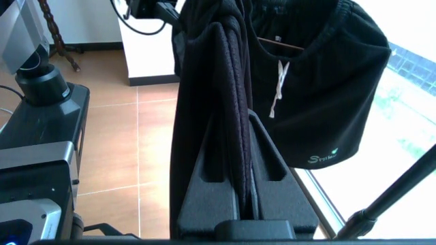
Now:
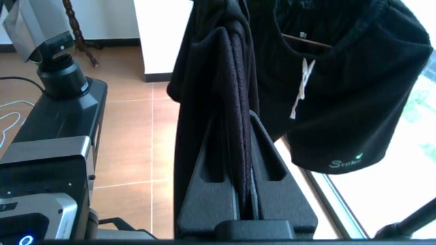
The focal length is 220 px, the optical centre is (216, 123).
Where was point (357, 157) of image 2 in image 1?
[333, 152]
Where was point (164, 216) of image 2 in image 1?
[152, 219]
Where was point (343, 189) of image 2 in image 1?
[323, 183]
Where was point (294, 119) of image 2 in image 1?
[273, 118]
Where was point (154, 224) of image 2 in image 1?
[142, 228]
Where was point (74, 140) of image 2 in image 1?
[56, 146]
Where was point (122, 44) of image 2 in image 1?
[105, 48]
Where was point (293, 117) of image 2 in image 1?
[272, 116]
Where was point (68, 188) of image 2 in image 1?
[51, 193]
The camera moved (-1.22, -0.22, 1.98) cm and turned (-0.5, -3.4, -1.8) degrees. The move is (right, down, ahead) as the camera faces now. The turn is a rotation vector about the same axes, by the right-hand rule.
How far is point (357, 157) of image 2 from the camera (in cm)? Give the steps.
Same point in image 1: (333, 152)
Lens distortion: small
With the camera's turn undone = (333, 152) rotated by (0.5, 3.4, 1.8) degrees = (349, 155)
Shift in x = 349 − 357 = -8 px, too small to triangulate
Depth ≈ 61.6 cm
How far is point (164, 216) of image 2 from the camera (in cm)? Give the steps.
Same point in image 1: (152, 219)
Lens distortion: small
With the camera's turn undone = (152, 219) rotated by (0.5, 3.4, 1.8) degrees = (163, 213)
Shift in y = 213 − 216 = -3 px, too small to triangulate
Depth ≈ 108.1 cm
